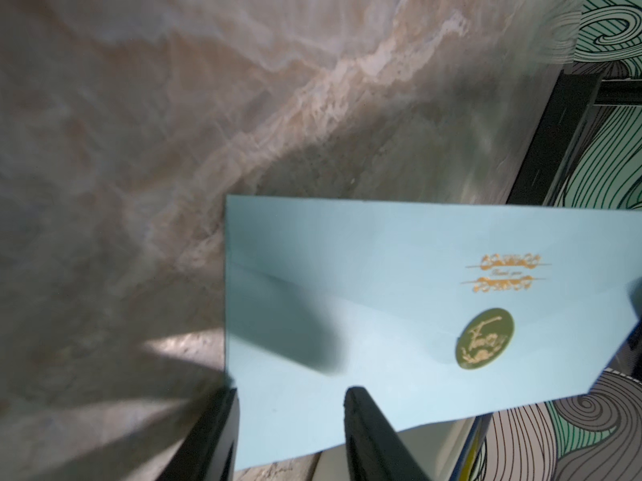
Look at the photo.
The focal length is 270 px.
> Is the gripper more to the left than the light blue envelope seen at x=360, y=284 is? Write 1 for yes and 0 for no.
1
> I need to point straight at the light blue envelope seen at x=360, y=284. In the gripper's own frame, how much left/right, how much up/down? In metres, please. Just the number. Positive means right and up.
[0.026, 0.030]
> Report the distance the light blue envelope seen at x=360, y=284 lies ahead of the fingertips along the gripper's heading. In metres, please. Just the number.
0.022
